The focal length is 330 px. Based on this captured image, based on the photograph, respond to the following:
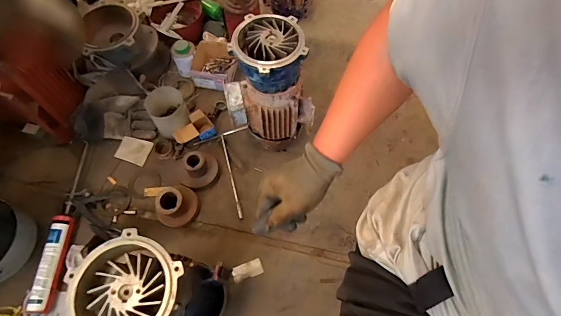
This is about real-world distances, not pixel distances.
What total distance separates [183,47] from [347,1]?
78.2cm

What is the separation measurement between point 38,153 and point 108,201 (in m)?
0.296

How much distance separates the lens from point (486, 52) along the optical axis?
7.88 inches

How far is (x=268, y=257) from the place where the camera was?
92.2 centimetres

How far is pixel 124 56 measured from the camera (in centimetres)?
109.9

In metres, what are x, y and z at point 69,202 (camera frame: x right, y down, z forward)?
(-0.623, 0.132, 0.990)

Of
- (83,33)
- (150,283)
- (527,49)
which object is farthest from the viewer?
(83,33)

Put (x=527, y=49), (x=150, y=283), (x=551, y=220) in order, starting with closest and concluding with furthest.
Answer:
(x=527, y=49) < (x=551, y=220) < (x=150, y=283)

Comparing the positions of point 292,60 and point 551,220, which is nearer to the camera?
point 551,220

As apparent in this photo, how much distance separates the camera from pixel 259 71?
0.711 meters

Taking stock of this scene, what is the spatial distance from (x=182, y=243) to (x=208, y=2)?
97.6 centimetres

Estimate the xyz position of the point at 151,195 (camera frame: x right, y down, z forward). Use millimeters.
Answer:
(-392, 114, 1018)

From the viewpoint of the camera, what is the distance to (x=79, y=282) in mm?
514

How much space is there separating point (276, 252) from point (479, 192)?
73.3 cm

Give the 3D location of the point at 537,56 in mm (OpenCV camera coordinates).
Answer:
(135, -53, 173)

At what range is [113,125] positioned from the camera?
1093mm

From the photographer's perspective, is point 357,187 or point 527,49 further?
point 357,187

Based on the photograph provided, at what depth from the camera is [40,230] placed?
978mm

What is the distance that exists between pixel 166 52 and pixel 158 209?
69.9cm

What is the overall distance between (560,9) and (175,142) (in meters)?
1.039

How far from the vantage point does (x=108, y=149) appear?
1087mm

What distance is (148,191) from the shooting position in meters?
1.022

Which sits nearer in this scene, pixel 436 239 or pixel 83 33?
pixel 436 239
